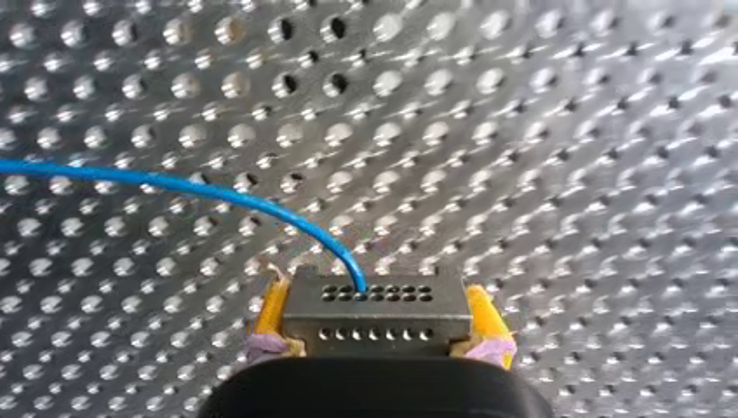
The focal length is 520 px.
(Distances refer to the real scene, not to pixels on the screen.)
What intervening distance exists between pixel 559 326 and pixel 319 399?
0.20m

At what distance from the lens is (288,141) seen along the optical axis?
0.21m

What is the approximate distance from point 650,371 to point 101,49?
11.03 inches

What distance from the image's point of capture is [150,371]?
0.26 meters

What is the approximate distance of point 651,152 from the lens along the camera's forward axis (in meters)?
0.21

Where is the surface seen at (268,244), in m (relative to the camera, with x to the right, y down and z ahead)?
(-0.046, 0.009, 0.234)

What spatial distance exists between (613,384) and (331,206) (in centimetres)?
16.4

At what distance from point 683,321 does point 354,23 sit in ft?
0.65

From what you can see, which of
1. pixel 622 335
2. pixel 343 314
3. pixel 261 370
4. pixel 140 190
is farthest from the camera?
pixel 622 335

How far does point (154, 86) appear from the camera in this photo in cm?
20.8

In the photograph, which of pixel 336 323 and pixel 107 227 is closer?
pixel 336 323

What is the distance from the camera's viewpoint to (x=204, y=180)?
223 mm

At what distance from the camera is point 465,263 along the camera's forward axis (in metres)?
0.23

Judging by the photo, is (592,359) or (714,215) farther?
(592,359)

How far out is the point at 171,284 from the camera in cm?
24.4

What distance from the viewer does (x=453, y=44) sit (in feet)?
0.65

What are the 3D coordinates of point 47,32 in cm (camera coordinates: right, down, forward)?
(-12.4, -7.3, 20.1)

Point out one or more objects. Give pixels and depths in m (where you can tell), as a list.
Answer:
- dark multi-pin connector (375, 328): 0.114 m
- blue cable (174, 185)
